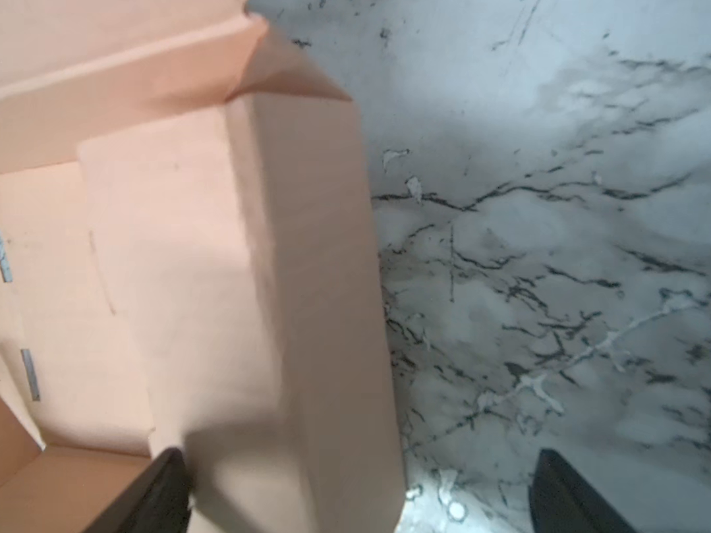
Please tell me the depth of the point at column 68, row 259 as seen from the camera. 16.7 centimetres
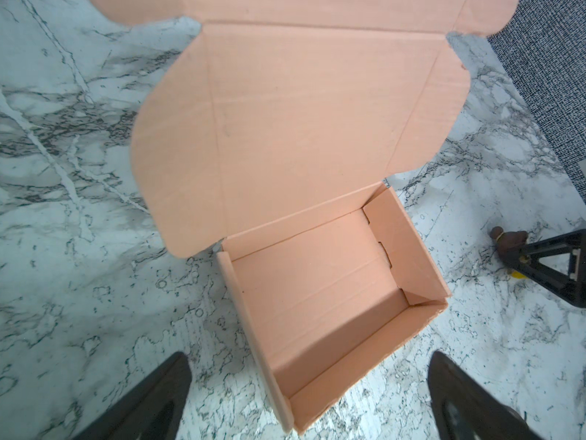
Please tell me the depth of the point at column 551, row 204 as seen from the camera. 37.0 centimetres
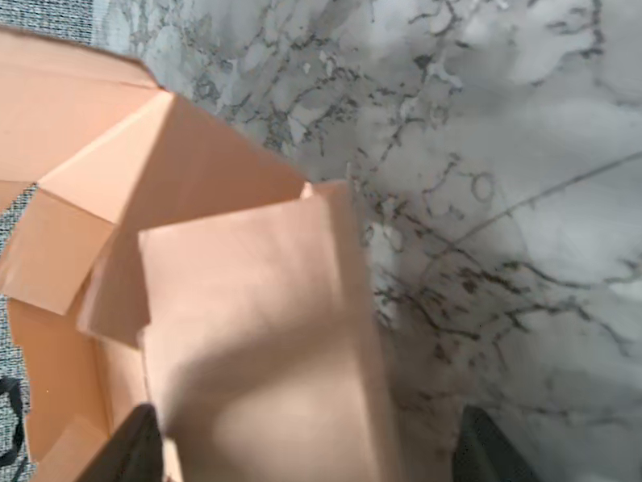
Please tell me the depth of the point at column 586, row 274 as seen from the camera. 8.8 centimetres
